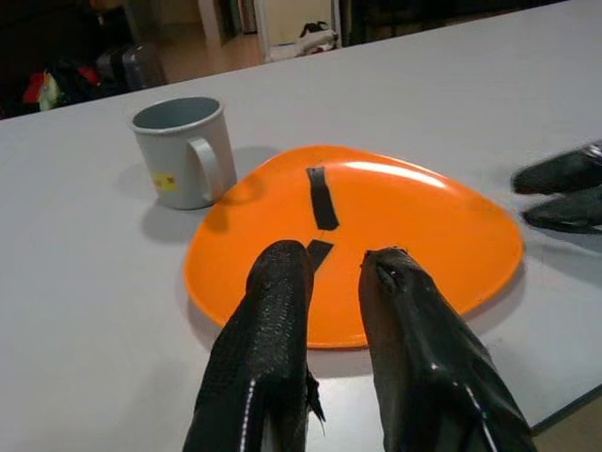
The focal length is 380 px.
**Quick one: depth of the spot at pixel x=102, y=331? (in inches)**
Approx. 9.9 inches

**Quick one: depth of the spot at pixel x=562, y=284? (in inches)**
Approx. 9.6 inches

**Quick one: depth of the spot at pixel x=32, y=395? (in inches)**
Approx. 8.7 inches

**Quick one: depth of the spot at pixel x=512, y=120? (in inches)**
Approx. 16.9 inches

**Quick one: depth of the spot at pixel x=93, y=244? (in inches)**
Approx. 12.8 inches

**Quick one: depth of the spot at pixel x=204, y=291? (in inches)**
Approx. 9.7 inches

